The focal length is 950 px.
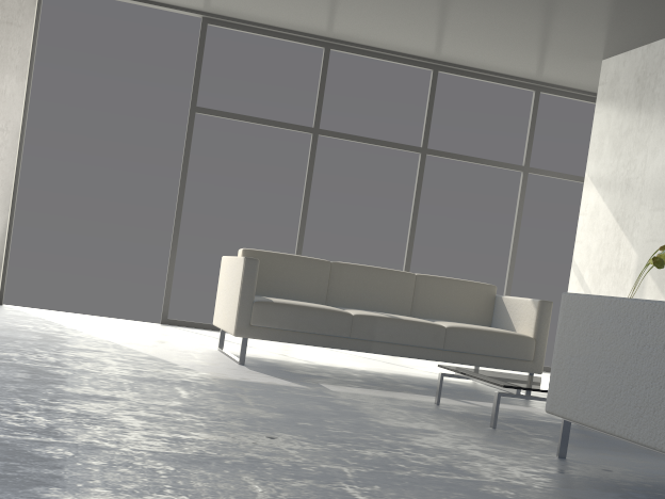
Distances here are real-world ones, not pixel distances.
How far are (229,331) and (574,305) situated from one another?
2.43 meters

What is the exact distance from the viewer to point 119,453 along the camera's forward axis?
2373 millimetres

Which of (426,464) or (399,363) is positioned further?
(399,363)

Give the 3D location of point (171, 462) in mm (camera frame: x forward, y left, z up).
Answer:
(2360, 410, -540)

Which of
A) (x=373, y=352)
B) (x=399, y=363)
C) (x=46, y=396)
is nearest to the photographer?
(x=46, y=396)

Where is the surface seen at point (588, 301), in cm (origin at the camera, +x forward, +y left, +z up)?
(324, -87, -18)

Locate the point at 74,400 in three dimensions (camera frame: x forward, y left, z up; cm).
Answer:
(312, 87, -50)

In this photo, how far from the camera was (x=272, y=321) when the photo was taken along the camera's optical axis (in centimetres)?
517

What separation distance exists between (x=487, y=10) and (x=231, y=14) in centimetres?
209

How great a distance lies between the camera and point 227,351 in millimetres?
5720

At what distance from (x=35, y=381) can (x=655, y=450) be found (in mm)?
2155

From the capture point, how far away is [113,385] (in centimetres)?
361

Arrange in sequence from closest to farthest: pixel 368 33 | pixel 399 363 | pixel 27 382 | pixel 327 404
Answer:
pixel 27 382 → pixel 327 404 → pixel 399 363 → pixel 368 33

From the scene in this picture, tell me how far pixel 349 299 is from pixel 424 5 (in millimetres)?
2187

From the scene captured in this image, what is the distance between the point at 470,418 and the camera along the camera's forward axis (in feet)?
13.8

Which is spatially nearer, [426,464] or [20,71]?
[426,464]

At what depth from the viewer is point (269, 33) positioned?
25.5 ft

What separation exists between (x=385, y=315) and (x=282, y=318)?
24.4 inches

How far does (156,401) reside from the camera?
3.36m

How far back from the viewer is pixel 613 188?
6988 millimetres

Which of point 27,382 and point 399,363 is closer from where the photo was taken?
point 27,382

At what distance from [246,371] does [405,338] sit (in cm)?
102

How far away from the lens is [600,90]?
24.2 feet
